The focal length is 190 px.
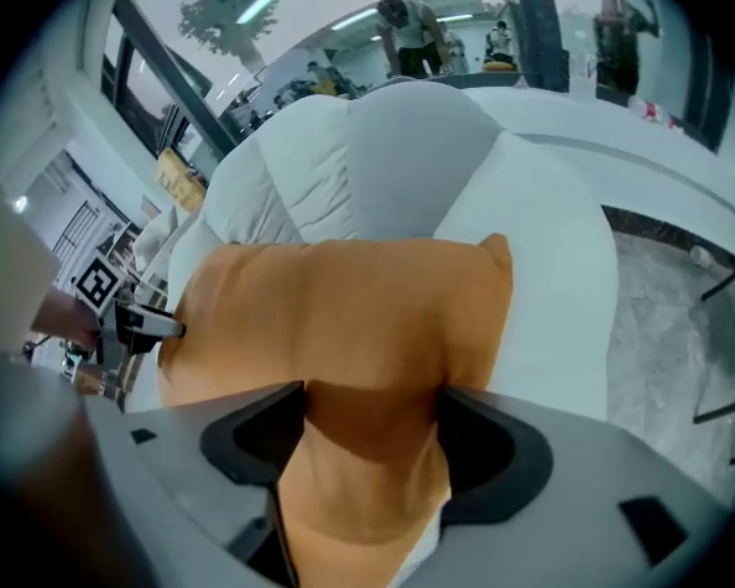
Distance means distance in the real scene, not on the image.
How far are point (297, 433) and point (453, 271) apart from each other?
12.6 centimetres

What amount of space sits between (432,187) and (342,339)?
0.708 feet

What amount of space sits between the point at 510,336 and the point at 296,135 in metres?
0.454

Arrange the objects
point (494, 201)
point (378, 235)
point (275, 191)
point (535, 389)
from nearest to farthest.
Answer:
point (535, 389) < point (494, 201) < point (378, 235) < point (275, 191)

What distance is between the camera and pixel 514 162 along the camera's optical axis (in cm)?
13.8

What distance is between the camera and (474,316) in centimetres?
10.5

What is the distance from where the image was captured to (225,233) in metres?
0.384

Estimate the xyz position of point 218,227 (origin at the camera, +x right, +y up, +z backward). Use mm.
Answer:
(-369, 164, -381)

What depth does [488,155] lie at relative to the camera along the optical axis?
0.161m

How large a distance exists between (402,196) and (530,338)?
229mm

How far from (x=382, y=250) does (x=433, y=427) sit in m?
0.127

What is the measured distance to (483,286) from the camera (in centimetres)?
10.9

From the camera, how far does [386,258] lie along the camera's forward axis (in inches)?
5.15

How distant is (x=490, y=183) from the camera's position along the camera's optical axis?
156mm

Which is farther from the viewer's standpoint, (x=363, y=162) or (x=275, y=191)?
(x=275, y=191)

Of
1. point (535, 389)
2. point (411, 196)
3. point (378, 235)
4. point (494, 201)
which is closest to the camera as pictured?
point (535, 389)

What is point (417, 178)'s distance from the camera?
22.1 cm

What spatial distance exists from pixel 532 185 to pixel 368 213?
9.24 inches

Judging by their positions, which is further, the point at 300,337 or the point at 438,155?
the point at 438,155

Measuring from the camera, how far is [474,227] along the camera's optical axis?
0.163 metres

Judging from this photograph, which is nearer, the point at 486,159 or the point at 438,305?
the point at 438,305

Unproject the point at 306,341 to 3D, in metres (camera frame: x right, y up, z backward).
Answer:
(-0.041, -0.032, -0.121)

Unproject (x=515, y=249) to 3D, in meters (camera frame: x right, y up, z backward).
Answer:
(0.115, 0.035, -0.121)
